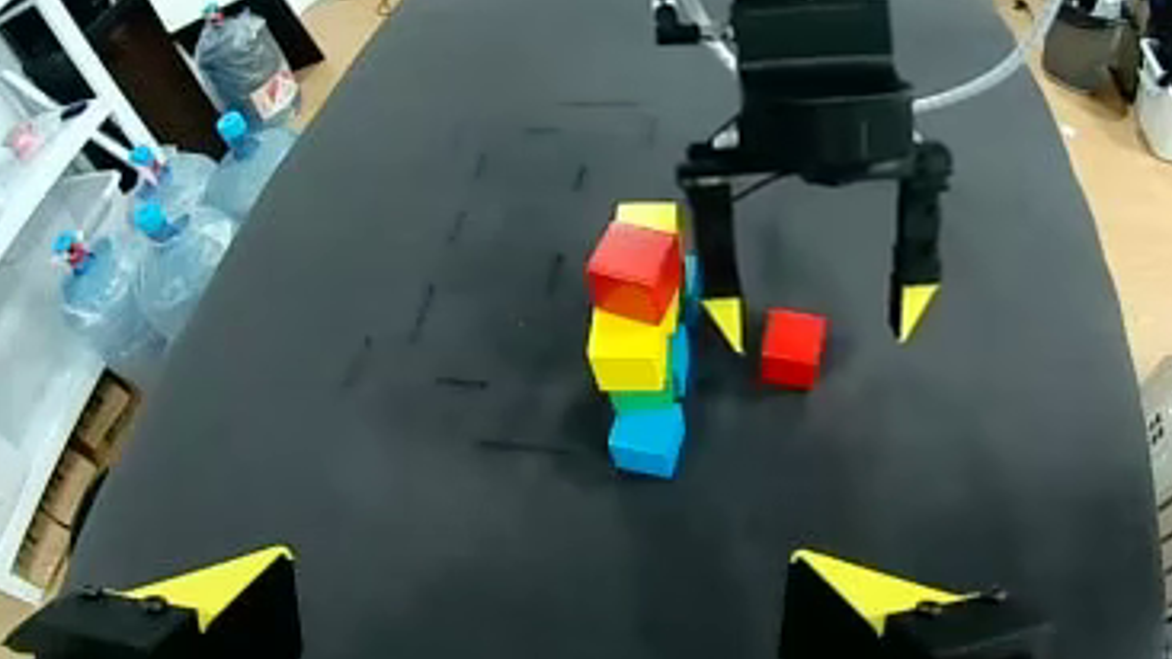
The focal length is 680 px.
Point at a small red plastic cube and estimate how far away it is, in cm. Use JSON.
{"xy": [795, 334], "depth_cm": 33.6}
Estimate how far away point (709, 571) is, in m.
0.304
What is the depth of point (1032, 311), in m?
0.334
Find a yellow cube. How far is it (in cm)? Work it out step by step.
Location: (629, 350)
Edges: (587, 343), (667, 343)
Apparent size = 667 - 587 = 80 px
Physical size ≈ 3.4 cm
Distance = focal length · physical size / apparent size = 680 · 3.4 / 80 = 28.9 cm
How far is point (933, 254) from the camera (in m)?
0.296
